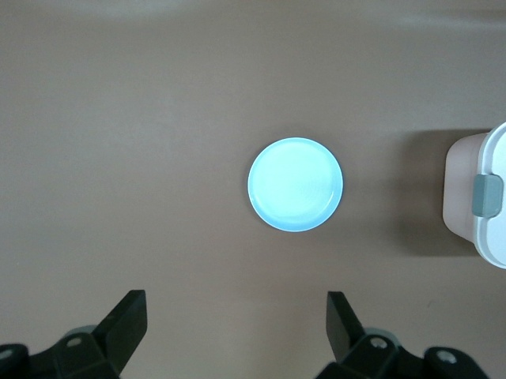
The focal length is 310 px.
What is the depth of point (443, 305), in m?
0.65
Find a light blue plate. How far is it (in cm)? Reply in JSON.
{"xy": [296, 175], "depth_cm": 61.3}
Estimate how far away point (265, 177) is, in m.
0.61
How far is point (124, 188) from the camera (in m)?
0.63
